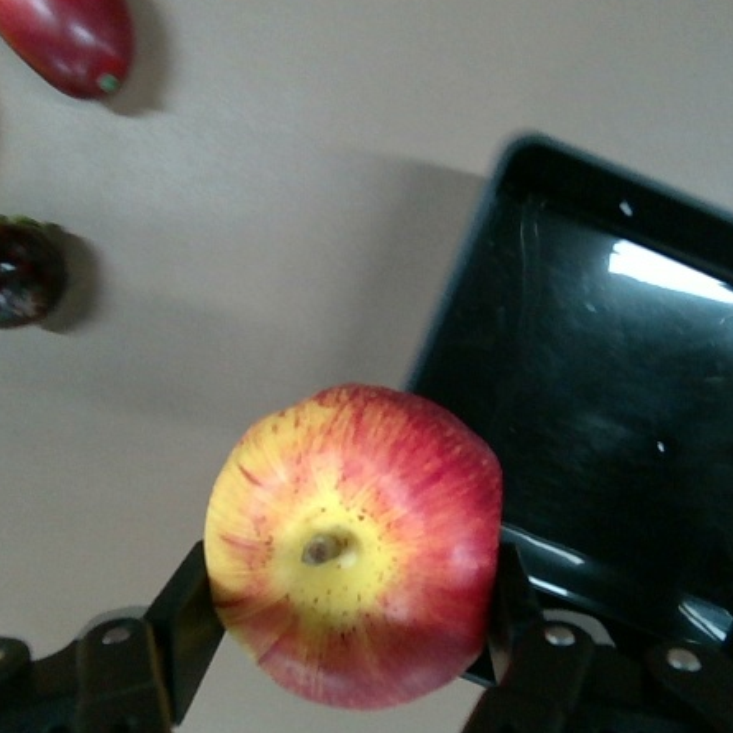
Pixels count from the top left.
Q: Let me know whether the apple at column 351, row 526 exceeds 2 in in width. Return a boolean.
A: true
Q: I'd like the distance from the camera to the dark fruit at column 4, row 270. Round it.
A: 13 in
